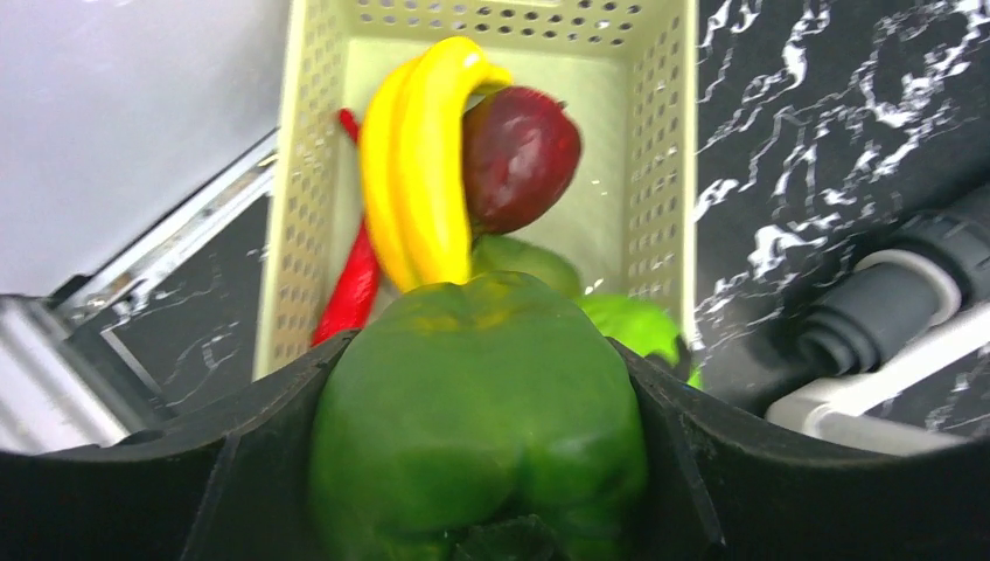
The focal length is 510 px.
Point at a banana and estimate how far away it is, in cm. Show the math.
Location: (455, 70)
Endpoints: (414, 275), (465, 38)
Apparent size = sqrt((465 - 414)^2 + (275 - 38)^2) = 242 px
True size: about 13.5 cm
Depth = focal length * true size / apparent size = 510 * 13.5 / 242 = 28.5 cm
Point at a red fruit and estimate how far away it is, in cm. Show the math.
Location: (521, 133)
Endpoints: (523, 87), (523, 226)
Apparent size = 226 - 87 = 139 px
True size: about 7.5 cm
Depth = focal length * true size / apparent size = 510 * 7.5 / 139 = 27.5 cm
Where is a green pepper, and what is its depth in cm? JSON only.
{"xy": [479, 429], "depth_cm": 8.2}
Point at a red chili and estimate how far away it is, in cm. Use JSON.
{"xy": [351, 300], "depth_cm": 28.8}
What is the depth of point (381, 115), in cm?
27.0
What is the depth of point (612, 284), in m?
0.331
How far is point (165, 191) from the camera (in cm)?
30.9
